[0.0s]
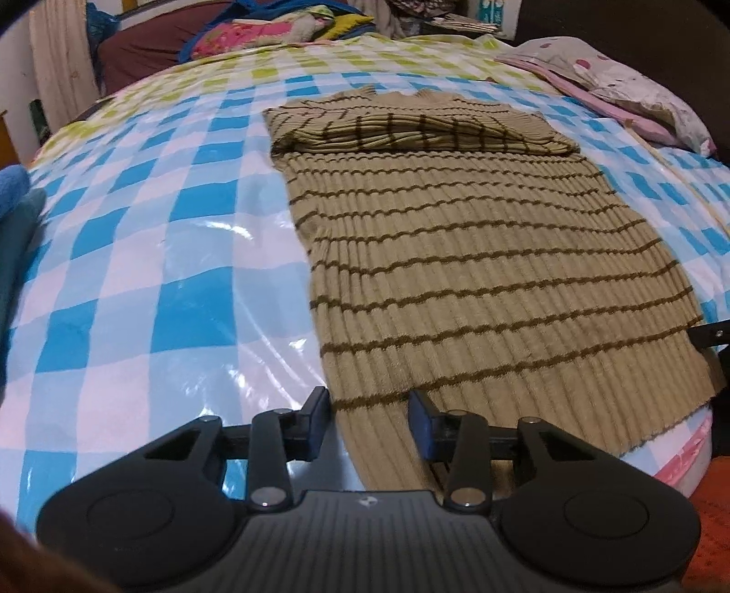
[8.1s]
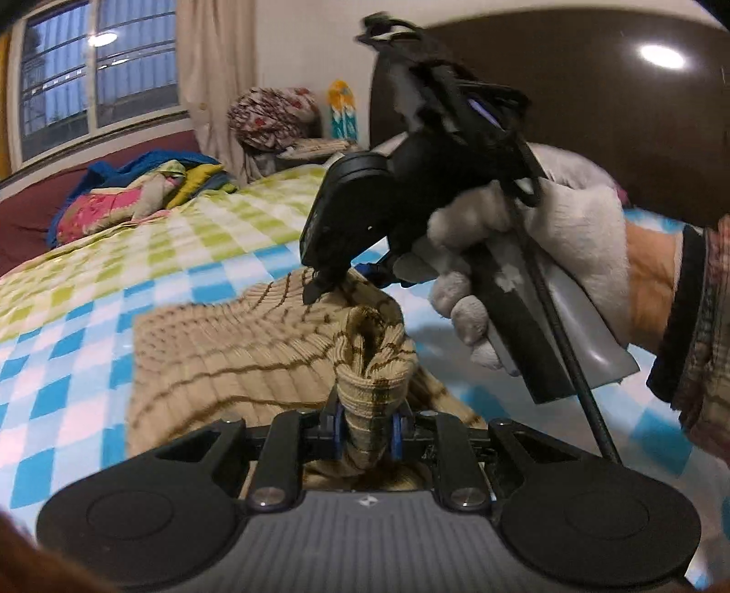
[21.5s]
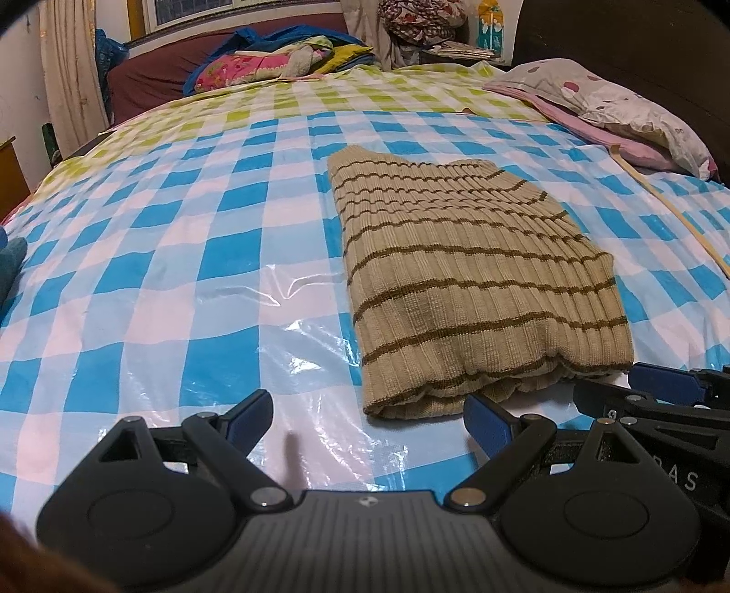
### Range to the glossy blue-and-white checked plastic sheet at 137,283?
246 millimetres

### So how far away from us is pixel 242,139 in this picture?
499 millimetres

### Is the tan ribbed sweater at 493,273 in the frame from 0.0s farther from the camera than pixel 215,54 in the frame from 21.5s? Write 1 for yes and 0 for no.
0

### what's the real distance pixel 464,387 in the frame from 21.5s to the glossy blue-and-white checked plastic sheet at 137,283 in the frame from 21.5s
271 millimetres

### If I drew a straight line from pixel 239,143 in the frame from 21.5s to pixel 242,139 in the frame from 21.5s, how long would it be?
19 millimetres

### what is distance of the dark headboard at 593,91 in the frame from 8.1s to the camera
578 millimetres

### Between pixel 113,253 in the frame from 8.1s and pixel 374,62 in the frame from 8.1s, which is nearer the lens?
pixel 113,253 in the frame from 8.1s

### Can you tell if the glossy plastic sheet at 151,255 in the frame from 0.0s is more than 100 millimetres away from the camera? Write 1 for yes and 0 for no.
1

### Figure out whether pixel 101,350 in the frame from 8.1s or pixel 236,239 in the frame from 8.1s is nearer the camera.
pixel 101,350 in the frame from 8.1s

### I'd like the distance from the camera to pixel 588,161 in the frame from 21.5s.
468 millimetres

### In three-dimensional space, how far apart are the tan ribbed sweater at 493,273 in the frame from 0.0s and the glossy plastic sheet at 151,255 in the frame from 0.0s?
239 millimetres

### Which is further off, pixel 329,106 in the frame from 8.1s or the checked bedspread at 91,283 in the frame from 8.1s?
pixel 329,106 in the frame from 8.1s

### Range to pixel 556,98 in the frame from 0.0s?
618 millimetres

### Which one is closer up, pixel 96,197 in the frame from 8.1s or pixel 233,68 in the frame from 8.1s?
pixel 96,197 in the frame from 8.1s

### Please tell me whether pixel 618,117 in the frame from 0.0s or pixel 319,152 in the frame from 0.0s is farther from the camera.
pixel 618,117 in the frame from 0.0s

